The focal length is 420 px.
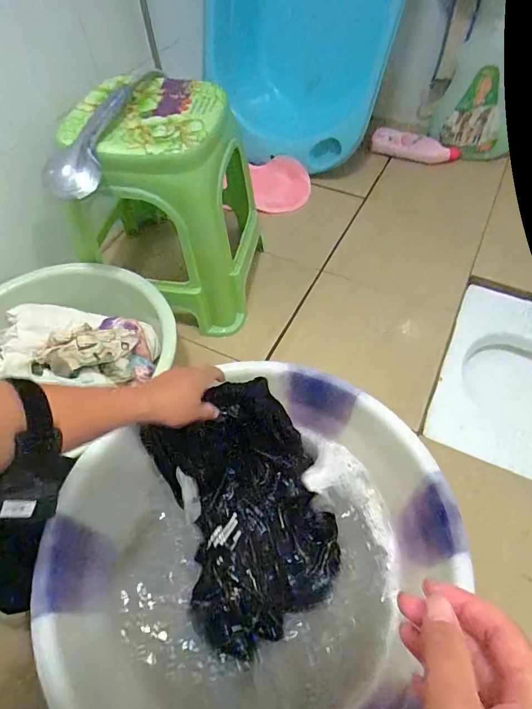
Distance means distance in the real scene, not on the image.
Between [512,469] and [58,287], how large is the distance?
830 mm

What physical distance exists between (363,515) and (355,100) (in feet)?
3.231

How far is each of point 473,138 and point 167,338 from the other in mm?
923

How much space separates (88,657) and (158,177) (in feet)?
2.007

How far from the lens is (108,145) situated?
2.013 feet

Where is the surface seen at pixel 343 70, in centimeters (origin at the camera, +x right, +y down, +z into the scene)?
(18.6, -67.9, 101.6)

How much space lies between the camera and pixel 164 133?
0.626 m

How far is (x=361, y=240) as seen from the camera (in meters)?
0.972

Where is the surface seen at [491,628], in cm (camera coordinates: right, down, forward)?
(10.1, 12.3, 19.1)

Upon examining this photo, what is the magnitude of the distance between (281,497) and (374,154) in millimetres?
940

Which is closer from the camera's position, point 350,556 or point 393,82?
point 350,556

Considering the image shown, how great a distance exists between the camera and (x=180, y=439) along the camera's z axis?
0.568 meters

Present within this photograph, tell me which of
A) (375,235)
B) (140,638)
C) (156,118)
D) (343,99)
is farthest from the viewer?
(343,99)

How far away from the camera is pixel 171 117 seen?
65.6 cm

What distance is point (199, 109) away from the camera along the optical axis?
2.129 ft

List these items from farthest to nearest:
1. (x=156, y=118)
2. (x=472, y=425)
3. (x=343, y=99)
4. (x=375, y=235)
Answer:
(x=343, y=99) > (x=375, y=235) > (x=472, y=425) > (x=156, y=118)

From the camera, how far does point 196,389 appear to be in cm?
44.5

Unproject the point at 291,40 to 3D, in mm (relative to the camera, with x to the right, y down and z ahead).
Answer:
(55, -678, 916)

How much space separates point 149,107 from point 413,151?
706mm

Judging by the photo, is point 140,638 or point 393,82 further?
point 393,82

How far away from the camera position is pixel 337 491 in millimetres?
595

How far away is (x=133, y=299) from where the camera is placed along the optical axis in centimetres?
77.0
